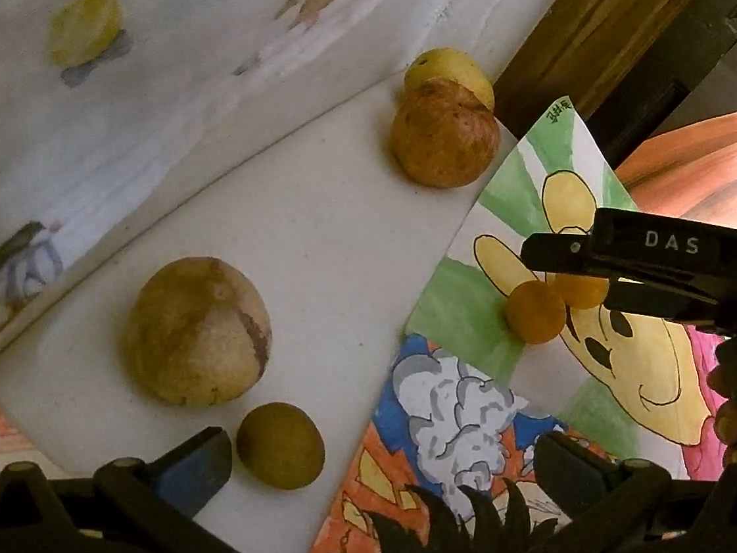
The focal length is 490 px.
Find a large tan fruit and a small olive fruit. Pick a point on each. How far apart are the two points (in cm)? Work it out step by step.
Large tan fruit: pixel (197, 329), depth ≈ 13.4 cm
Small olive fruit: pixel (281, 444), depth ≈ 14.5 cm
Gap across the image ≈ 4.2 cm
Depth gap = 14.5 − 13.4 = 1.1 cm
Total distance = √(gap across the image² + depth gap²) = √(4.2² + 1.1²) = 4.3 cm
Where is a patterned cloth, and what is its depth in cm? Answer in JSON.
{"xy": [51, 25], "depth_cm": 5.7}
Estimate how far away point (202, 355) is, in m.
0.13
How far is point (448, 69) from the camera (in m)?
0.29
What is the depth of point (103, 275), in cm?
16.2
